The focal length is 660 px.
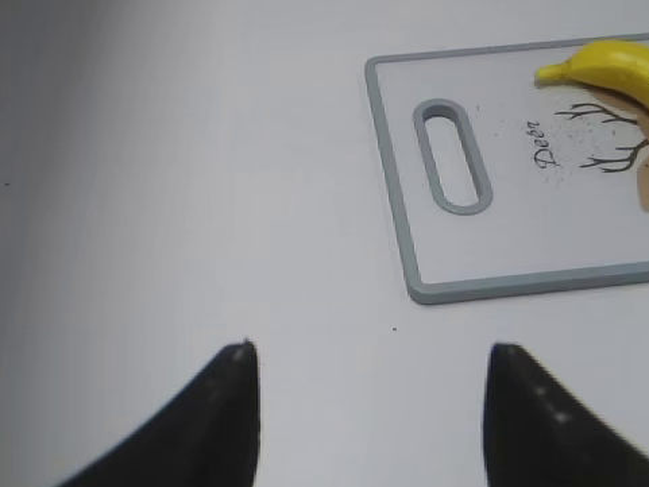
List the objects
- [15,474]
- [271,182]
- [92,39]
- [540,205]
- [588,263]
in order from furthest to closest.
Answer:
[92,39]
[271,182]
[540,205]
[588,263]
[15,474]

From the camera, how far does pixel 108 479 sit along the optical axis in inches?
3.05

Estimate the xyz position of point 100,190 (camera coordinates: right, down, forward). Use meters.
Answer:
(-0.148, -0.035, 0.450)

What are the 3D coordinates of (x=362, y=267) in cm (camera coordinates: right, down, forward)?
(2.3, 1.5, 40.3)

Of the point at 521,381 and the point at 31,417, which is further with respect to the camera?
the point at 31,417

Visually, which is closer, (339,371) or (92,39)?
(339,371)

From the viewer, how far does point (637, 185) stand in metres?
0.424

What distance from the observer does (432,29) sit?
54.4 cm

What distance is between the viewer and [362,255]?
0.408m

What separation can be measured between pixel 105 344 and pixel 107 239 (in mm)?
76

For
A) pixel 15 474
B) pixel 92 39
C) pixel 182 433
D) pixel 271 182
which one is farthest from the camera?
pixel 92 39

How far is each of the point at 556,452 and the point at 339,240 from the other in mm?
334

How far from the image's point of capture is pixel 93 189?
1.480 ft

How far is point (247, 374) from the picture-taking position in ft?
0.351

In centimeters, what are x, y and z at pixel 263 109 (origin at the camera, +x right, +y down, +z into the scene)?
(-4.5, -10.0, 49.2)

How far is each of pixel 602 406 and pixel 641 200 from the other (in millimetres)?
146

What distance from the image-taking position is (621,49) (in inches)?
18.24

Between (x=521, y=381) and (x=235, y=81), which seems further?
(x=235, y=81)

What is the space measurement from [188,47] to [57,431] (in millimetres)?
318

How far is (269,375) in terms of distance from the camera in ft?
1.192

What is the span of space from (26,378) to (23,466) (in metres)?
0.048

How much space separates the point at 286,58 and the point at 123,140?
0.144 meters

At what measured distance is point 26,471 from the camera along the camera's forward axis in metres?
0.340
